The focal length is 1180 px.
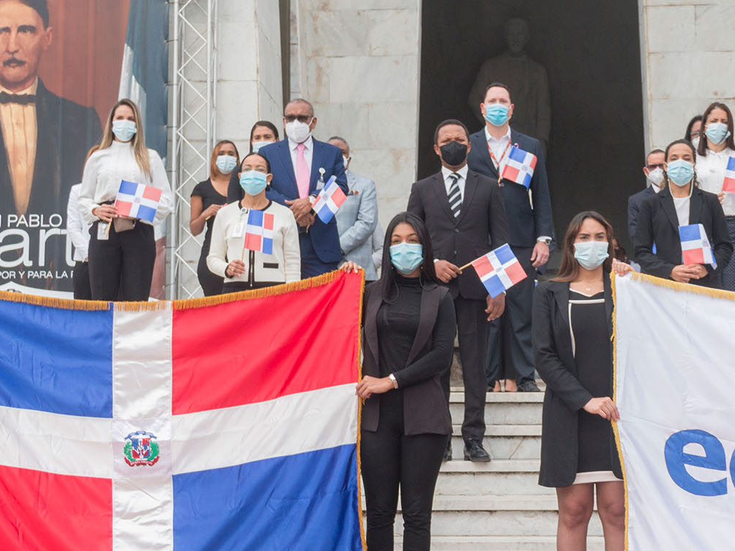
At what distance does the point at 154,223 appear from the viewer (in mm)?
7606

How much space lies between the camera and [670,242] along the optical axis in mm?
7628

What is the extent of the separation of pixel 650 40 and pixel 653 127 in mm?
1069

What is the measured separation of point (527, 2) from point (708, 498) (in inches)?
566

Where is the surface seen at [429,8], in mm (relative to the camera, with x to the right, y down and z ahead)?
(969, -4121, 18233)

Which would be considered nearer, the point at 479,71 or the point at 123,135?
the point at 123,135

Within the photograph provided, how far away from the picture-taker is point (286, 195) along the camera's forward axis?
833 centimetres

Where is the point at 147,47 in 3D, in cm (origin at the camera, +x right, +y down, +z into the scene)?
(-221, -230, 1214)

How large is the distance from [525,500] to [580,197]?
1270 centimetres

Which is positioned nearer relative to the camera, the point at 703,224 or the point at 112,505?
the point at 112,505

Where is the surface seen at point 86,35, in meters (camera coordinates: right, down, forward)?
(-2.81, -2.42, 12.16)

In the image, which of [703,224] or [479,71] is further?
[479,71]

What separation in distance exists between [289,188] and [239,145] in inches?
153

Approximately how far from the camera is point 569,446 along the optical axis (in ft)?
17.4

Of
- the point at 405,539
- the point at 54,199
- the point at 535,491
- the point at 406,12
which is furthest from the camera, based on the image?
the point at 406,12

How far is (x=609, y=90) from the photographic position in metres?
18.8

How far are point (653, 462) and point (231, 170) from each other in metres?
4.57

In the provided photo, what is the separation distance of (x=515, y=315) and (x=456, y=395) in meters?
0.77

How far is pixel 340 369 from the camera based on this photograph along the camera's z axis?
5.83 meters

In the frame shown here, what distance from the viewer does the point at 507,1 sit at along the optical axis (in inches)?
727

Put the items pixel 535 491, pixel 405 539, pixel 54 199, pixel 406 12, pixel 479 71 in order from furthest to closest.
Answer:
pixel 479 71
pixel 406 12
pixel 54 199
pixel 535 491
pixel 405 539

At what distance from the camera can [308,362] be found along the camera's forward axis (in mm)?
5918

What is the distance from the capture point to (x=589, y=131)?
1896cm
